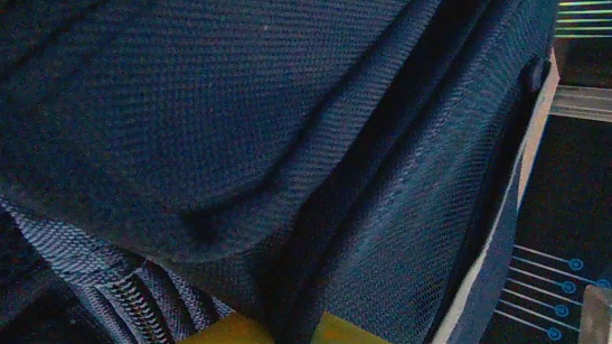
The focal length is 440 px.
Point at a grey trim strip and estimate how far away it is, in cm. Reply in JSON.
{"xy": [582, 103], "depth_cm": 69.0}
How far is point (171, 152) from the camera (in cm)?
7.7
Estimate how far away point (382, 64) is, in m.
0.112
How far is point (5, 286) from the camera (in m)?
0.112
